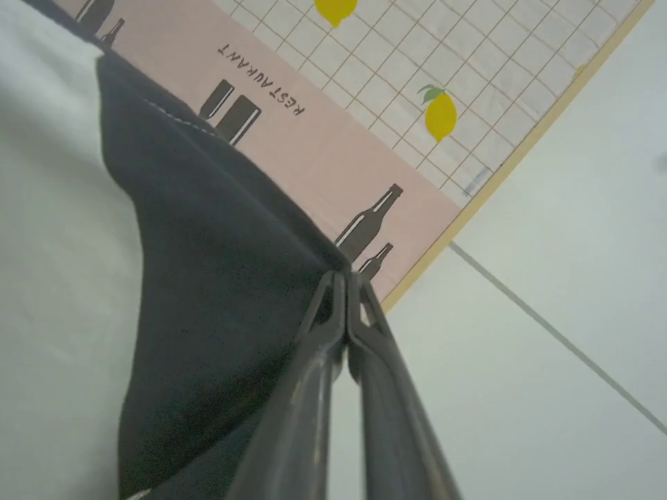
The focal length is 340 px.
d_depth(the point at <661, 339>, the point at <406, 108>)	7.9 cm.
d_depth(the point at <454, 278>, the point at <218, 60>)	15.4 cm.
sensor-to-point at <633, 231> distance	51.4 cm.
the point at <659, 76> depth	50.5 cm.
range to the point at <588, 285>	52.9 cm.
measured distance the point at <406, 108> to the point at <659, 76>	42.4 cm.
